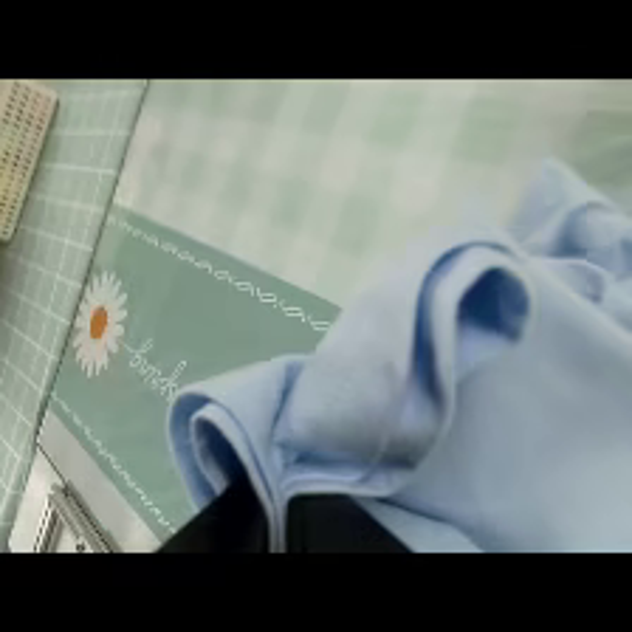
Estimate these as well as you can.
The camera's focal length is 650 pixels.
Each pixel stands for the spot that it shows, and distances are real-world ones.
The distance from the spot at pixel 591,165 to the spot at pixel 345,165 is 18.5cm.
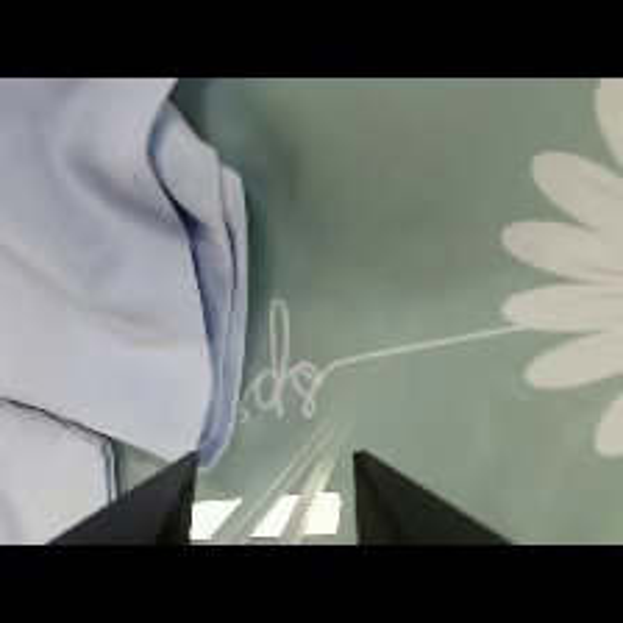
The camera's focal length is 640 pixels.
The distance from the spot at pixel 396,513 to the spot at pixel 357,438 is 8.9cm.
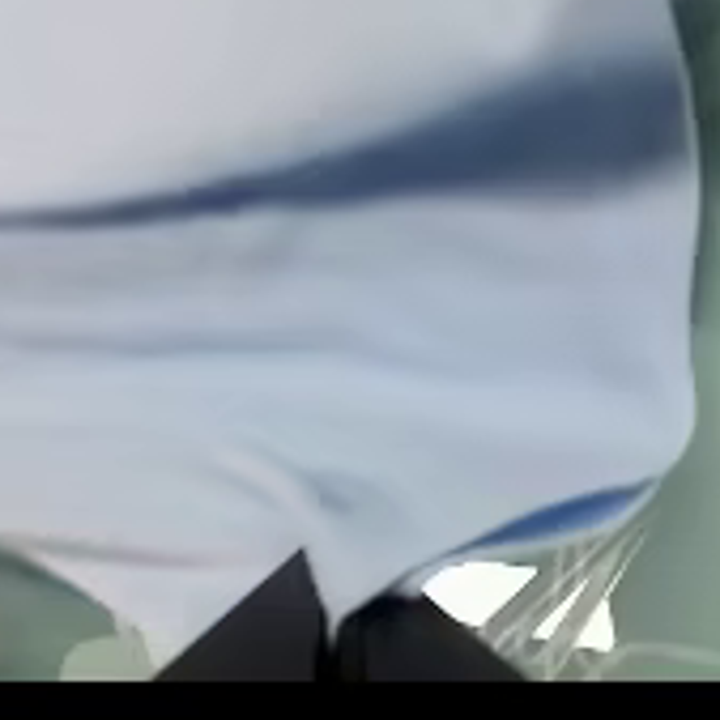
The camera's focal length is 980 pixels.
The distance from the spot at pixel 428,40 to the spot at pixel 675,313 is 7.7cm.
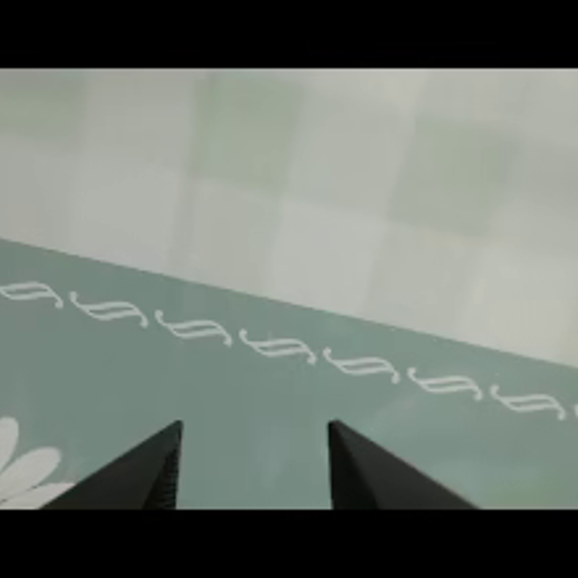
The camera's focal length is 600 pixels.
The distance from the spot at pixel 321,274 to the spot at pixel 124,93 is 10.5cm.
